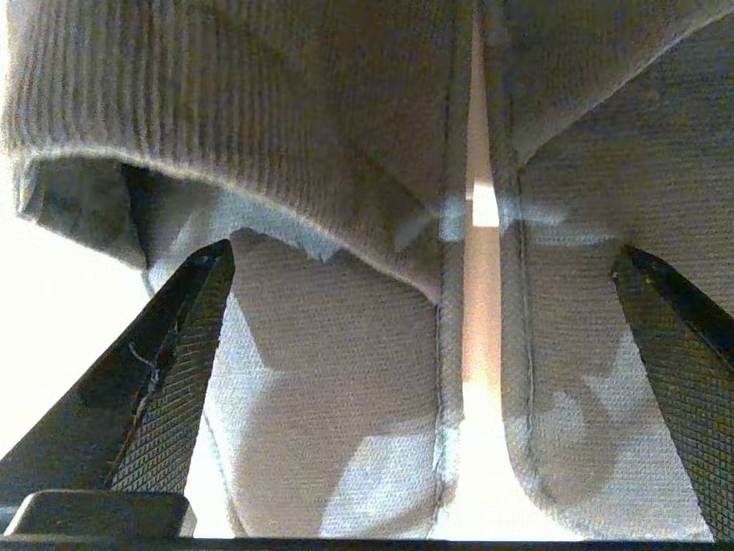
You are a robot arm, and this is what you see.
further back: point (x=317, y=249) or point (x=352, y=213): Point (x=317, y=249)
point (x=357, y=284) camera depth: 5.7 inches
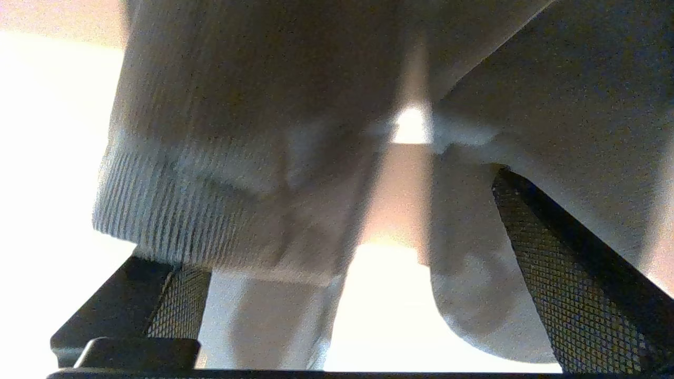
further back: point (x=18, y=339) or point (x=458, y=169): Point (x=18, y=339)
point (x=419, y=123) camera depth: 5.0 inches
